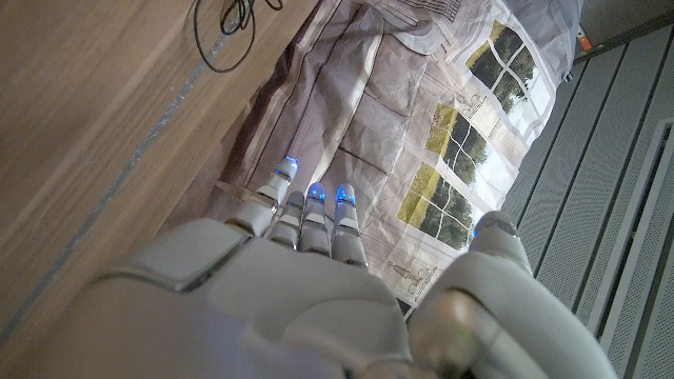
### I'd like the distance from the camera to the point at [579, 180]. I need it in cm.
around 135.2cm

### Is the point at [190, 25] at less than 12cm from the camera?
no

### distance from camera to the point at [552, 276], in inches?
around 47.4in

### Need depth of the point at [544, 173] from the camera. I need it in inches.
around 59.1in

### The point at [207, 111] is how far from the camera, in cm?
around 38.0cm

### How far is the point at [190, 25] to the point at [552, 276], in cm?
around 166.0cm

